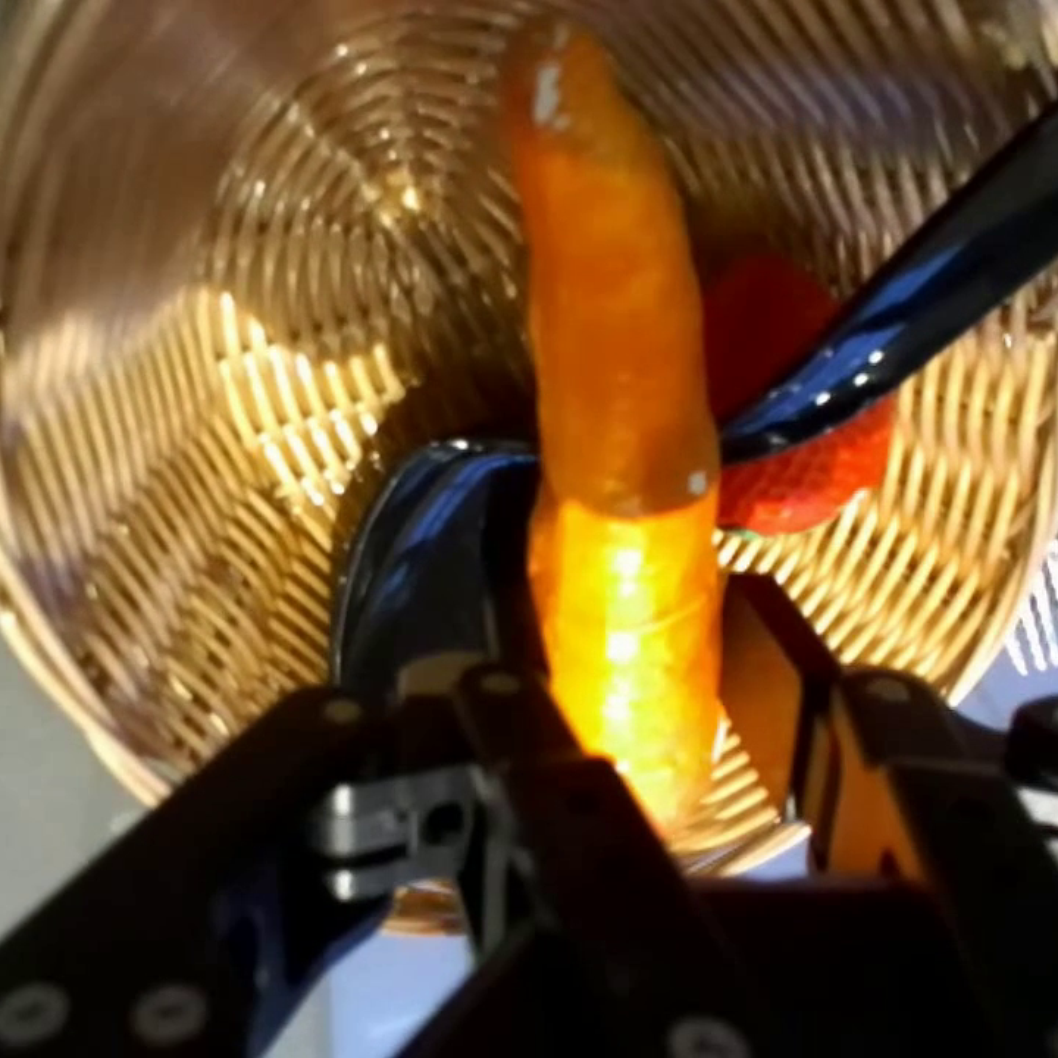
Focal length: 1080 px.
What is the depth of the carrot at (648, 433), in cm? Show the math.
True span: about 2.5 cm
Edges: (539, 440), (715, 430)
Apparent span = sqrt((715 - 539)^2 + (440 - 430)^2) = 176 px
Depth = focal length * true span / apparent span = 1080 * 2.5 / 176 = 15.3 cm
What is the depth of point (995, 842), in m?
0.093
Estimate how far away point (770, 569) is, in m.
0.245
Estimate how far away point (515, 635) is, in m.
0.142
